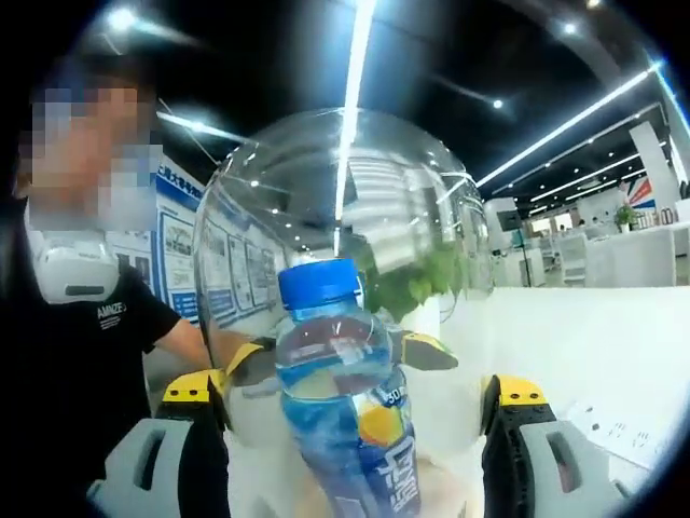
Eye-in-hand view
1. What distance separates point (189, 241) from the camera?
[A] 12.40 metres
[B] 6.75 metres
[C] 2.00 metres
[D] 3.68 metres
[C]
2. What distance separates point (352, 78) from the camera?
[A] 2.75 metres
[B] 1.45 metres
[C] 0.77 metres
[B]
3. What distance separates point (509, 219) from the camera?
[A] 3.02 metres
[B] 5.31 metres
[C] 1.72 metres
[A]
